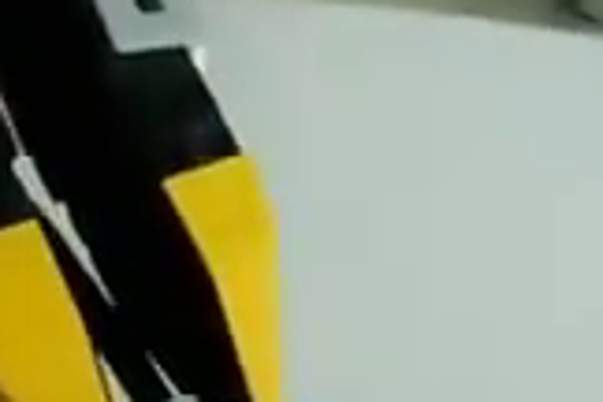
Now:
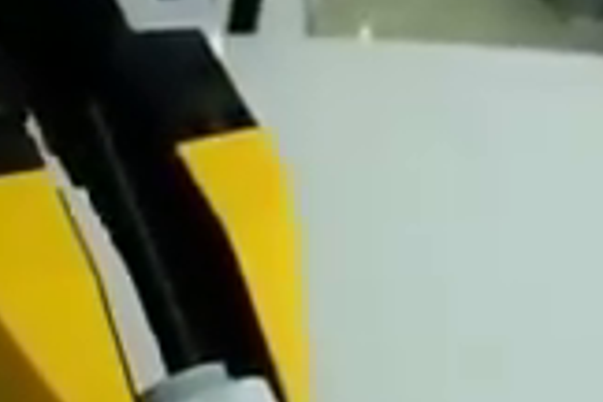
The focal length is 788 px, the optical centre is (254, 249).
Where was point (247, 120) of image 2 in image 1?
[231, 148]
